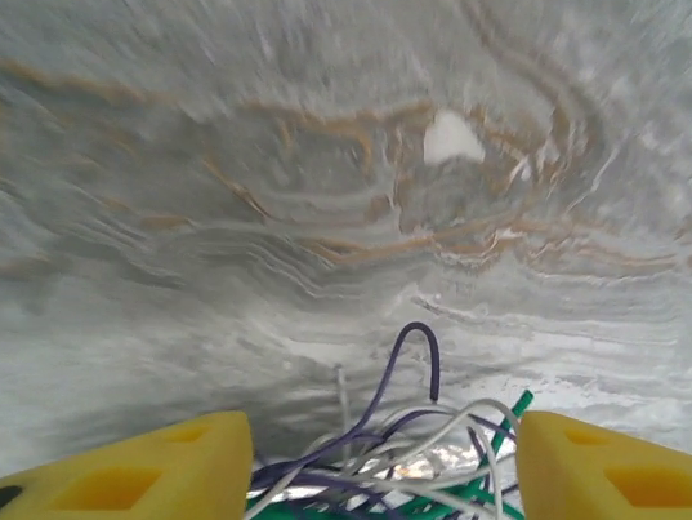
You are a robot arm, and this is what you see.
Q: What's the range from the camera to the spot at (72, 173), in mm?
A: 145
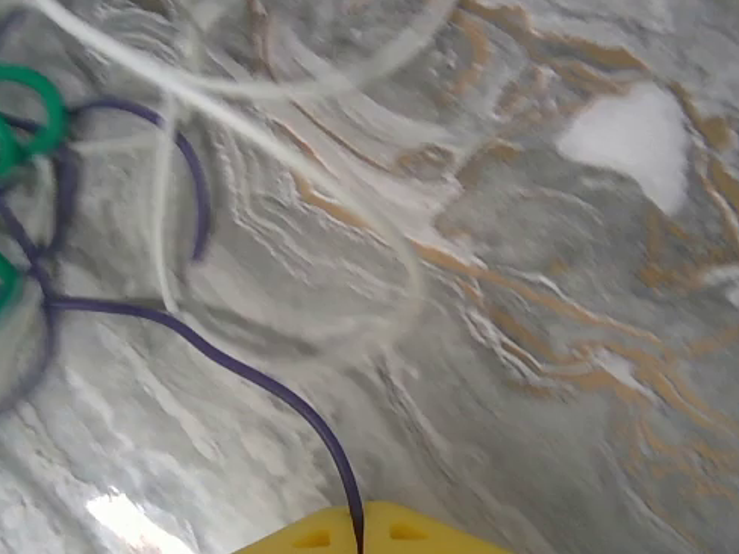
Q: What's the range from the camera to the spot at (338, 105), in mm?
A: 105
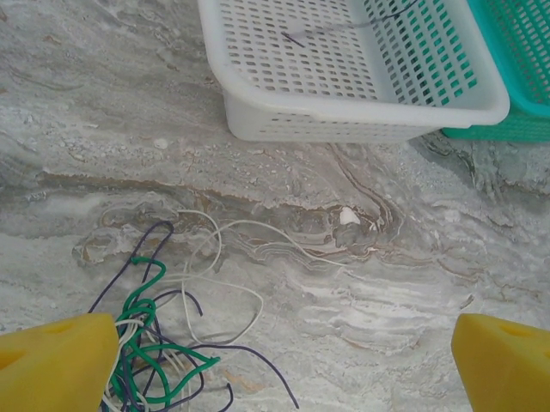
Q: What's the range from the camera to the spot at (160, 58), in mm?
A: 309
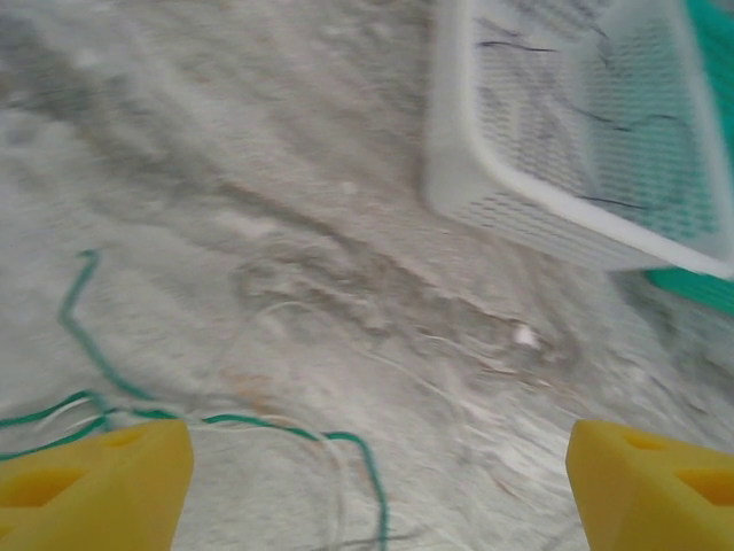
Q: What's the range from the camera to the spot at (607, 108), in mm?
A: 463
